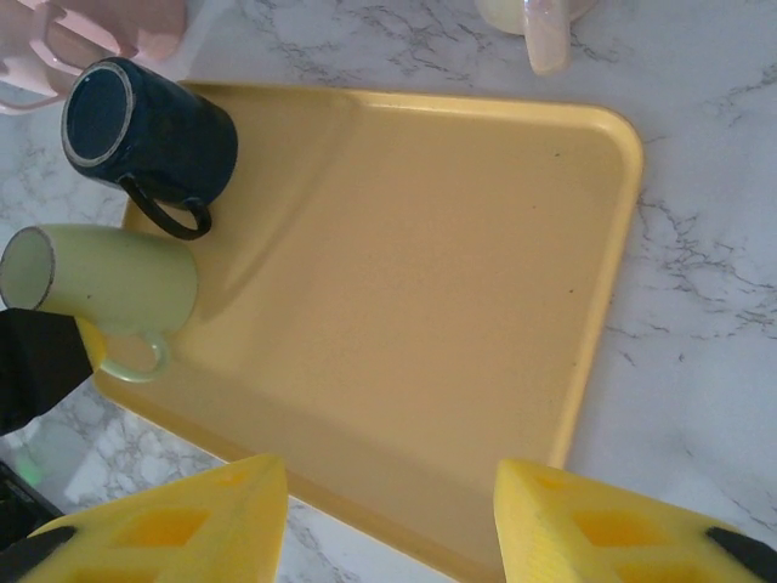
Q: The tray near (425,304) within 10 cm of the fingers' ends?
A: No.
